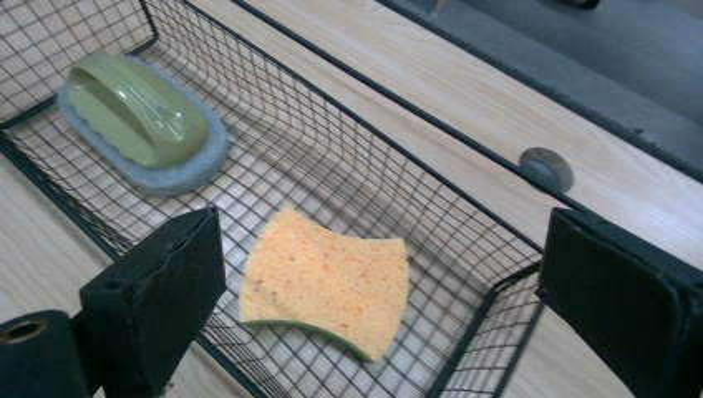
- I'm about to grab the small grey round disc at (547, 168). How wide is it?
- About 50 mm
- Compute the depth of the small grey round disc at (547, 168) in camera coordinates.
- About 317 mm
